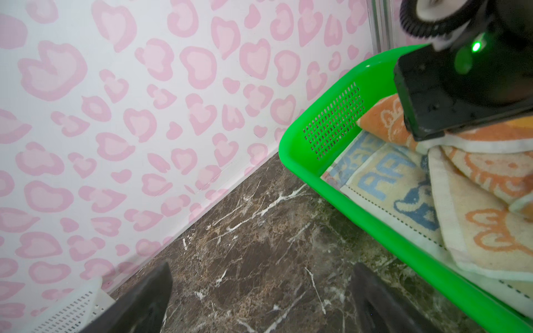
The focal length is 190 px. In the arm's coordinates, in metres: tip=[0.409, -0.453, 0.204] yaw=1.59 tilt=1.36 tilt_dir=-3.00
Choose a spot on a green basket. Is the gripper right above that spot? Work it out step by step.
Green basket: at (324, 130)
Going straight down, the gripper lands: below the picture
Offset right in the picture: about 0.071 m
Offset up in the picture: about 0.261 m
Picture right, in the arm's axes = (cos(yaw), sin(yaw)) = (cos(1.59), sin(1.59)) = (-0.019, 1.000)
Picture up, in the arm's axes = (-sin(yaw), cos(yaw)) = (-1.000, -0.019)
Move = offset right * picture right + offset up * picture up = 0.071 * (-0.019, 1.000) + 0.261 * (-1.000, -0.019) = (-0.262, 0.066) m
Goal = tip + move = (0.409, -0.453) + (-0.262, 0.066) = (0.147, -0.387) m
Distance to move = sqrt((-0.262)^2 + 0.066^2) = 0.270 m
Lined up (within 0.02 m)? 0.270 >= 0.02, so no
